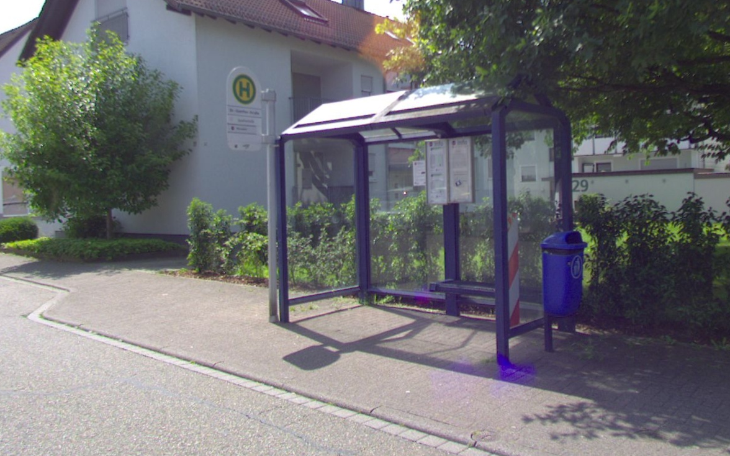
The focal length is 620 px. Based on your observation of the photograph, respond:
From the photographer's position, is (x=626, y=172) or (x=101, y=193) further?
(x=626, y=172)

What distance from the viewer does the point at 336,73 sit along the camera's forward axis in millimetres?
21994

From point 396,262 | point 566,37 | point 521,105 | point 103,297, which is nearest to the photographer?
point 566,37

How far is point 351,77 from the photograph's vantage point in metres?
21.6

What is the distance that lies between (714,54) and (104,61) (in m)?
14.9

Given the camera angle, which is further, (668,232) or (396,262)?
(396,262)

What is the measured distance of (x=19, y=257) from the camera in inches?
702

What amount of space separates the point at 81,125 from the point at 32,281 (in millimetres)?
4773

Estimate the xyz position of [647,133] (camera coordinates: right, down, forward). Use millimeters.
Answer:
(5906, -1923, 12717)

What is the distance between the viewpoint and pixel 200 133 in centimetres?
1688

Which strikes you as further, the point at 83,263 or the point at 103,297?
the point at 83,263

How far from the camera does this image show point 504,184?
207 inches

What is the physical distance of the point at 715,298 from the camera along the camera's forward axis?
5.97m

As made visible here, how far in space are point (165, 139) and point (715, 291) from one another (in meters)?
14.4

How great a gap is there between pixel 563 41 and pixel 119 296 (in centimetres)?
778

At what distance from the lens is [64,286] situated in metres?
11.4

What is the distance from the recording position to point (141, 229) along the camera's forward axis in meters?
18.9

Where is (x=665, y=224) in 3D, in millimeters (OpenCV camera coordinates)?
(3116, -30, 6356)

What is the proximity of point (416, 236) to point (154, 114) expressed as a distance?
1010 cm

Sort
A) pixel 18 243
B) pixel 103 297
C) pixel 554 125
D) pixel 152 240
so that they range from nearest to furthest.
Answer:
pixel 554 125 → pixel 103 297 → pixel 152 240 → pixel 18 243

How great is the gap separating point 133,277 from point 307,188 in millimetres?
10497

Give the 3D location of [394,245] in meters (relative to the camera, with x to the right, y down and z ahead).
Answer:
(0.42, 0.24, 8.72)

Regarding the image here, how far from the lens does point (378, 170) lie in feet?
74.7
